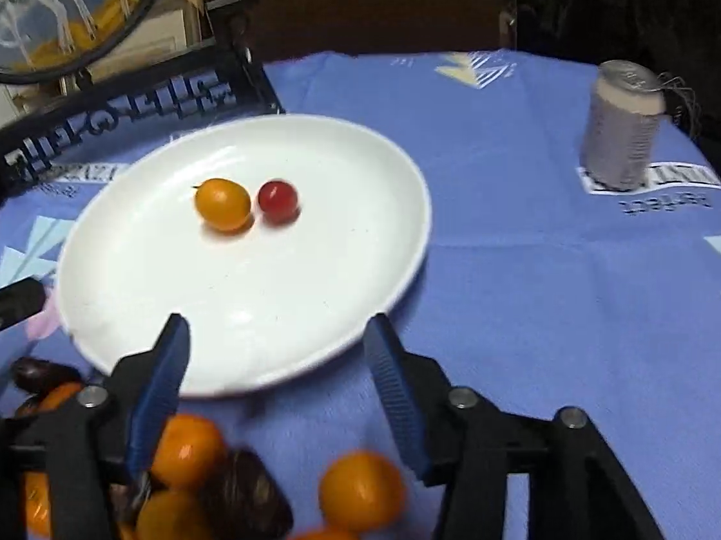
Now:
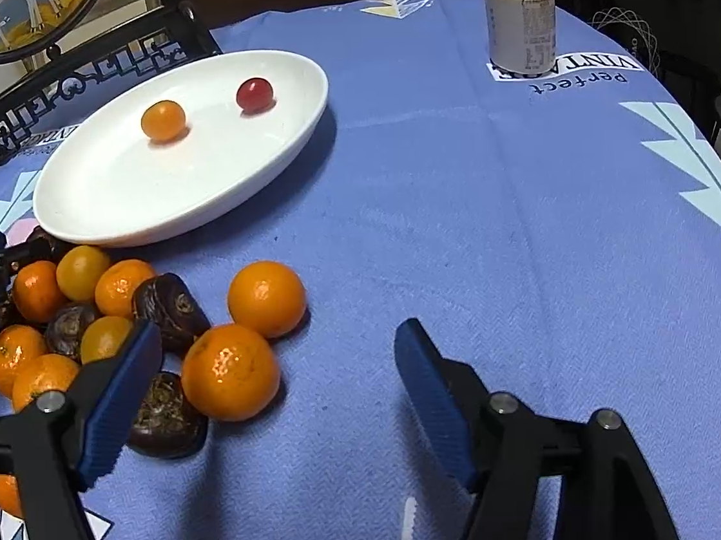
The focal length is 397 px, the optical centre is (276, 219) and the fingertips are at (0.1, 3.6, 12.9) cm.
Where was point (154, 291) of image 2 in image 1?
[233, 477]
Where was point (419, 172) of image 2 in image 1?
[521, 322]
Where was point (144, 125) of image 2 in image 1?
[197, 206]
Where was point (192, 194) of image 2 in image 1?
[260, 318]
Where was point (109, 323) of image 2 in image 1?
[172, 505]
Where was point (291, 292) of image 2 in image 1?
[395, 496]
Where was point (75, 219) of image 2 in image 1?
[108, 325]
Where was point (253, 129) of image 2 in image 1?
[337, 239]
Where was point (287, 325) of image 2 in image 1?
[383, 524]
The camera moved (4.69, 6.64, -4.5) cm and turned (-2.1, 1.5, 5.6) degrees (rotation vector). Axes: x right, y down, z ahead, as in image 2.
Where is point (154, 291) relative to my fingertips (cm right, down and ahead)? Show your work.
Match in image 1: (233, 477)
Lens distortion: too large to triangulate
Depth ≈ 17.4 cm
Right of the camera ≈ -5.6 cm
Down from the camera ≈ 3.3 cm
Offset = (right, down, depth) - fingertips = (-5.6, 3.3, 17.4) - (0.1, 3.6, 12.9) = (-5.7, -0.3, 4.5) cm
If I closed now, would that point be between the fingertips? no
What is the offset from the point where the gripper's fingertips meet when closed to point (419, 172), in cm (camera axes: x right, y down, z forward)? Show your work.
Match in image 1: (521, 322)
Lens distortion: too large to triangulate
Depth ≈ 23.3 cm
Right of the camera ≈ 8.8 cm
Down from the camera ≈ -2.9 cm
Offset = (right, down, depth) - fingertips = (8.8, -2.9, 23.3) - (0.1, 3.6, 12.9) = (8.7, -6.5, 10.4) cm
If I closed now, would that point be between the fingertips? no
